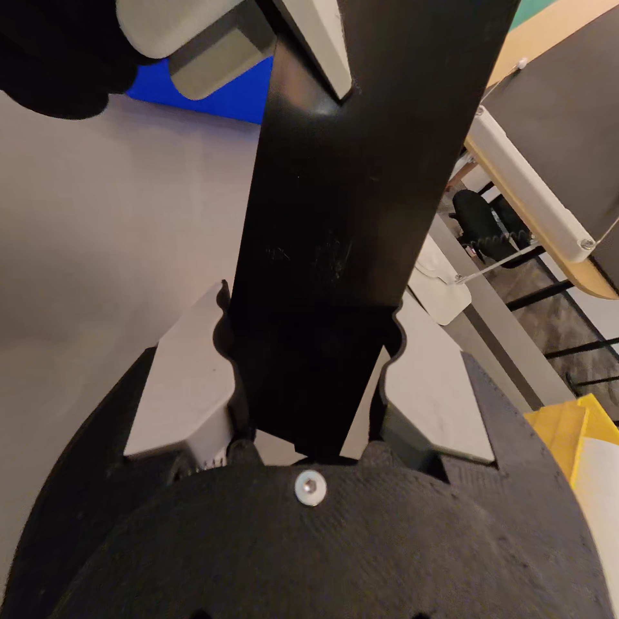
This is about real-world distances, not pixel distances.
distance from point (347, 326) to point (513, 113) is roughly 38.3 centimeters
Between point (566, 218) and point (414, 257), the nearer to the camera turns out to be point (414, 257).
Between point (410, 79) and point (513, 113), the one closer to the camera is point (410, 79).
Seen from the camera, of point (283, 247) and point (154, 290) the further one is point (154, 290).
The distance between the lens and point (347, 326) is 11.3 centimeters.
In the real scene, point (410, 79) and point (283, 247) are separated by 7.0 centimeters, point to point.
